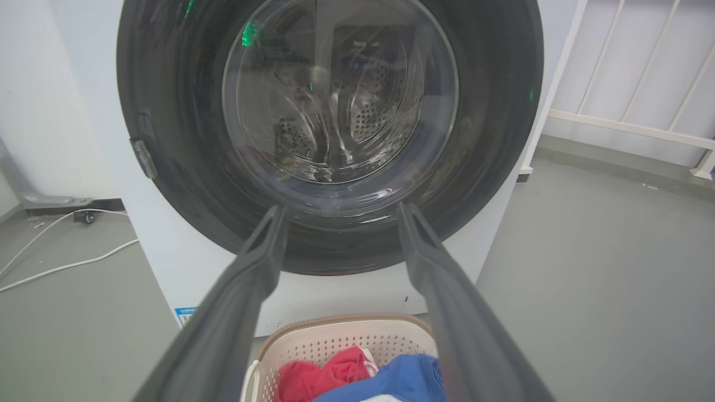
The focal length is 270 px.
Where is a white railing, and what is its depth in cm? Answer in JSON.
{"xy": [631, 126], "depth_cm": 140.1}
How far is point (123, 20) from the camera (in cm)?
24.7
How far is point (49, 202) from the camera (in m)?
0.884
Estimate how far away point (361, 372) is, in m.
0.429
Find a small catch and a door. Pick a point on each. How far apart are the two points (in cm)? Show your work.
Small catch: pixel (143, 157), depth ≈ 30.1 cm
Door: pixel (167, 83), depth ≈ 28.8 cm
Gap in the image plane ≈ 8.6 cm
Depth gap = 30.1 − 28.8 = 1.3 cm
Distance = √(gap in the image plane² + depth gap²) = √(8.6² + 1.3²) = 8.7 cm
